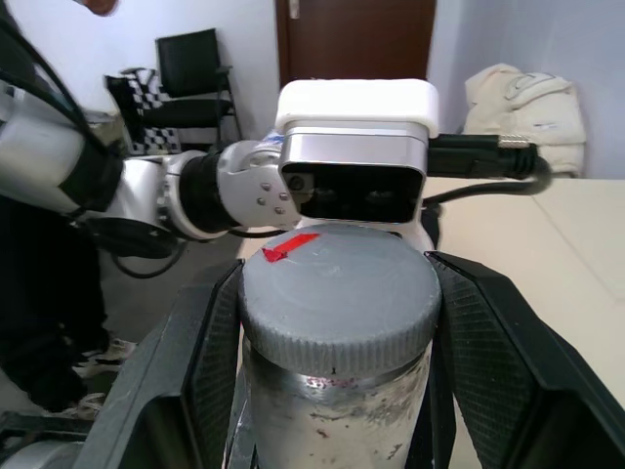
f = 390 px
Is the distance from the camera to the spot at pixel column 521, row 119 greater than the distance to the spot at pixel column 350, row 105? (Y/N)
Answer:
Y
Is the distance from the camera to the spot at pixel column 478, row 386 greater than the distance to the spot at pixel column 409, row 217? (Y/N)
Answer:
N
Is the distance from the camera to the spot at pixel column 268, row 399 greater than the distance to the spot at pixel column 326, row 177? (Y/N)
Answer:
N
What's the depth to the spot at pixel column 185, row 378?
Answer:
2.3 inches
